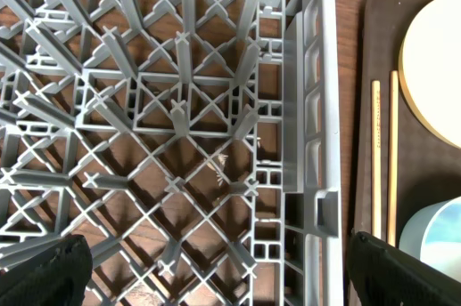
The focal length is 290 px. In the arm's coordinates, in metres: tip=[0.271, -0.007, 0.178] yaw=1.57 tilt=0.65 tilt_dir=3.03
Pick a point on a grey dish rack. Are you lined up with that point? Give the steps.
Grey dish rack: pixel (308, 258)
Spot straight below the gripper: (199, 218)
Gap right in the image ≈ 0.081 m
Gap up in the image ≈ -0.026 m
Image right, in the arm's axes = (cos(yaw), sin(yaw)) = (cos(1.57), sin(1.57)) = (0.001, 1.000)
Image up, in the arm's axes = (-sin(yaw), cos(yaw)) = (-1.000, 0.001)
Move = gap right * image right + gap up * image up = 0.081 * (0.001, 1.000) + (-0.026) * (-1.000, 0.001) = (0.026, 0.081) m
New position = tip + move = (0.271, -0.007) + (0.026, 0.081) = (0.297, 0.074) m
Distance to move = sqrt(0.026^2 + 0.081^2) = 0.085 m
Lined up (within 0.02 m)? 0.085 >= 0.02, so no
